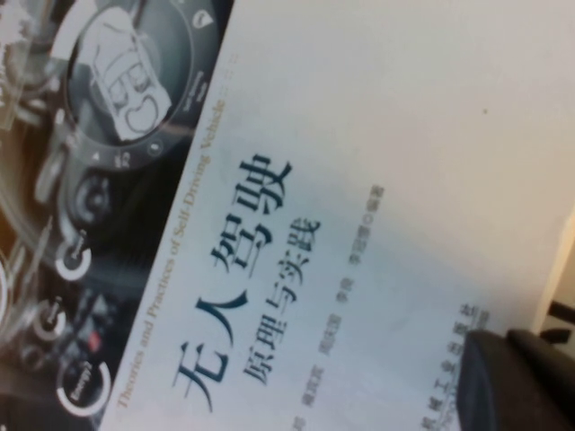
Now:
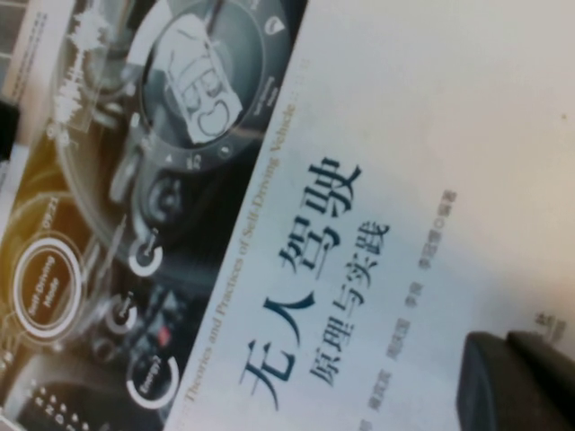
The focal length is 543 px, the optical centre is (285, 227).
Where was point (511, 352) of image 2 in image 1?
on the gripper
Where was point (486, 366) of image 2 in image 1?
on the gripper
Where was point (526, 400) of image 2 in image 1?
on the gripper
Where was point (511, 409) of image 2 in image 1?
on the gripper
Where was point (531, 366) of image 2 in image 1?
on the gripper
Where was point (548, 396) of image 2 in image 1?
on the gripper
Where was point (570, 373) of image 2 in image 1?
on the gripper
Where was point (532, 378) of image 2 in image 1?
on the gripper
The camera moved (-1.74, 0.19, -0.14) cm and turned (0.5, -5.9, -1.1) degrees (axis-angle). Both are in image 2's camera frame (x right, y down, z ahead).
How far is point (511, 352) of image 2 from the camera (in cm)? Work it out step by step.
Same point in image 1: it moves with the camera, so can't triangulate
Depth by eye: about 10.4 cm
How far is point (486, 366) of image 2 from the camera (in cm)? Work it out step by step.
Same point in image 1: it moves with the camera, so can't triangulate
Depth by eye: about 10.1 cm
